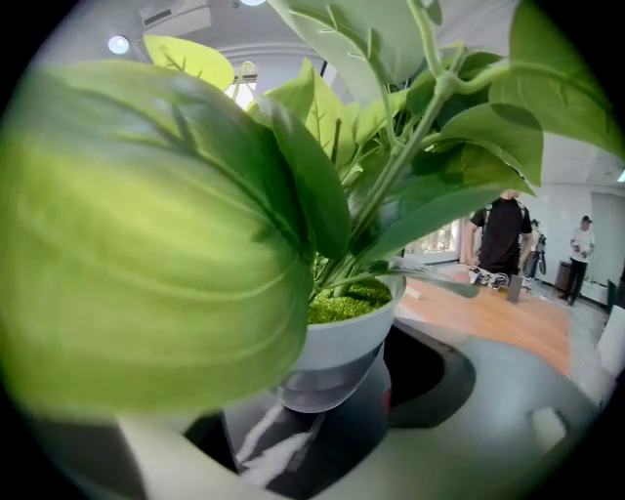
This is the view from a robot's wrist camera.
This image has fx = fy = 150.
**Camera distance of the point at <447, 260>?
[A] 2.60m
[B] 3.65m
[C] 5.12m
[D] 1.85m**
B

**How far back from the lens is the point at <439, 264>?
[A] 3.52m
[B] 9.84m
[C] 2.10m
[D] 5.89m**
A

**What's the camera depth reading for the point at <449, 247>?
[A] 0.45m
[B] 3.69m
[C] 0.91m
[D] 1.83m**
B

**Distance, the point at <439, 264> to the point at <447, 260>?
[A] 0.29m
[B] 0.10m
[C] 0.51m
[D] 0.17m**
C

